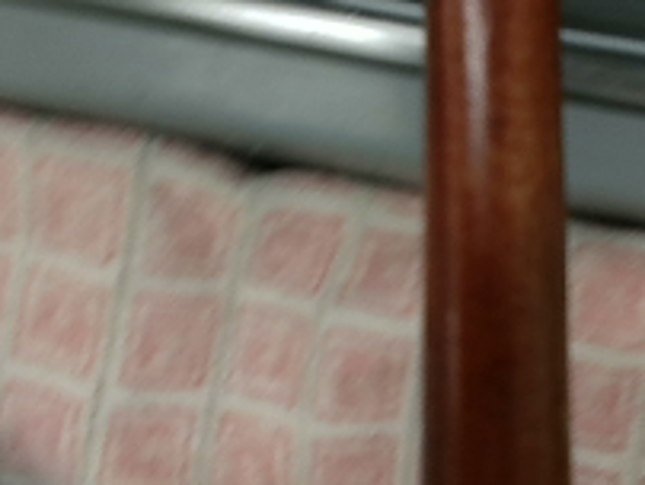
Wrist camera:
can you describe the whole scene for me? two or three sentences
it's a blurry close-up of a pink and off-white checked surface that looks like fabric. a shiny reddish-brown pole runs up and down in front of it on the right. behind them is a smooth grey surface with a bright, shiny strip near the top.
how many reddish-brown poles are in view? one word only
one
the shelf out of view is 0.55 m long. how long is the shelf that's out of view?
0.55 m
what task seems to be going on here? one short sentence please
it's not clear from this blurry close-up, as no action is plainly visible.
Could you check which is nearer to the camera, pixel (282, 272) or the spot @ (493, 208)? Reply in plain English.
Should be the spot @ (493, 208).
So how far away from us is pixel (279, 317) in this picture in m? Reply in plain English.
Approximately 0.199 meters.
